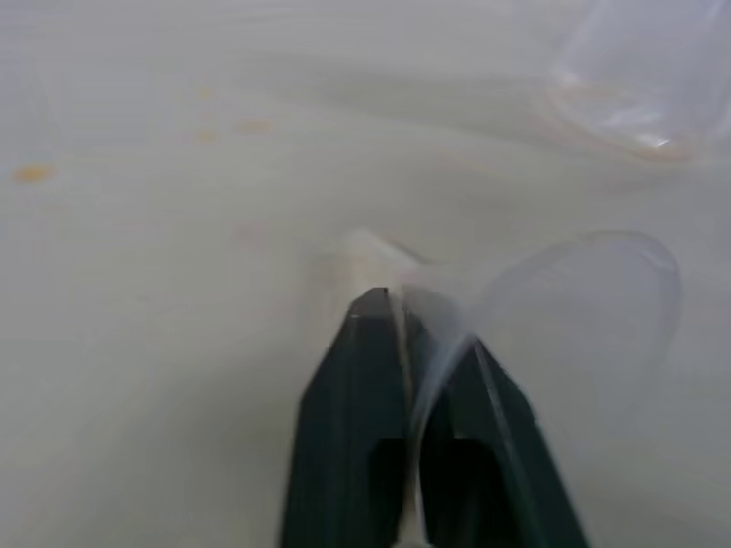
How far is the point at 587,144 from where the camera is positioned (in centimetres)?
22.2

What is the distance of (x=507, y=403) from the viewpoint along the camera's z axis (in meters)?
0.07

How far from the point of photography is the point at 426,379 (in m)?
0.07

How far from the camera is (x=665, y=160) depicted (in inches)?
8.67

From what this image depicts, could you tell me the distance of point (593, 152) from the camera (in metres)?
0.22

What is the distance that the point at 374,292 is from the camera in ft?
0.29
